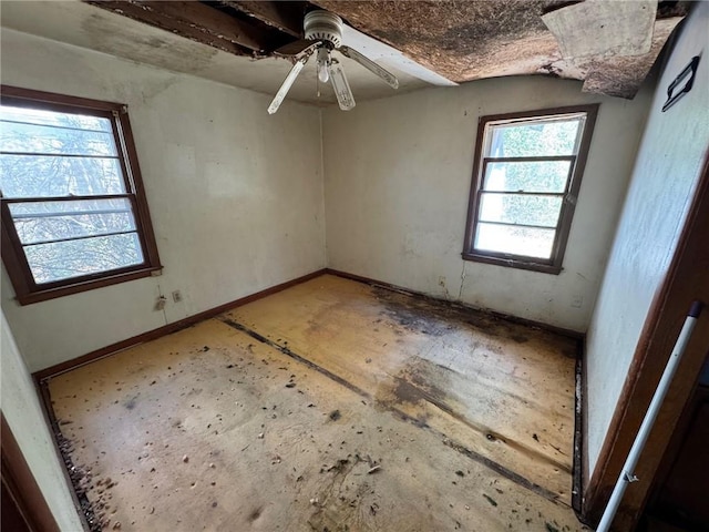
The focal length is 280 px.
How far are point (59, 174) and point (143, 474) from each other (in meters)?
2.14

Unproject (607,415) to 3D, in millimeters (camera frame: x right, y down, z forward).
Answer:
(1132, 667, 1265)

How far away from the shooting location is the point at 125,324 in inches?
99.3

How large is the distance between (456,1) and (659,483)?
6.96ft

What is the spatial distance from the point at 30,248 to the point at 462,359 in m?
3.37

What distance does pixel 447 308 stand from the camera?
326 cm

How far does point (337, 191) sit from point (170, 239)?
2.15m

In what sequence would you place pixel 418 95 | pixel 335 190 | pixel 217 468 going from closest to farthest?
pixel 217 468, pixel 418 95, pixel 335 190

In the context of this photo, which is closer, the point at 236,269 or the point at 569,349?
the point at 569,349

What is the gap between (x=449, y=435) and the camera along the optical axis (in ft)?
5.60

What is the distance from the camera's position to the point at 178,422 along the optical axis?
1.80 metres

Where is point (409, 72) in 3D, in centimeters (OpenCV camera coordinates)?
(45, -160, 233)

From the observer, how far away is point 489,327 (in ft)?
9.41

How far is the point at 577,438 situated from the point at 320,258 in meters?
3.45

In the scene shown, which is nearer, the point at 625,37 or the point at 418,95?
the point at 625,37

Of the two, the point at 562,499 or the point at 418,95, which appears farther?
the point at 418,95

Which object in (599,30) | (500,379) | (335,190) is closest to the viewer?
(599,30)

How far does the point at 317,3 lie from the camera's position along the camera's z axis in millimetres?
1153

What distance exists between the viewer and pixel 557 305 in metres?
2.71

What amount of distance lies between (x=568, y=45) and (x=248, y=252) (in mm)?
3191

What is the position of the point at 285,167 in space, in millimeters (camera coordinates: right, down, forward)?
(-869, -1230, 3547)

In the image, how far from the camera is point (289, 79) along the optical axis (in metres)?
1.43

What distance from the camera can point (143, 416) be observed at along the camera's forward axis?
1855 millimetres
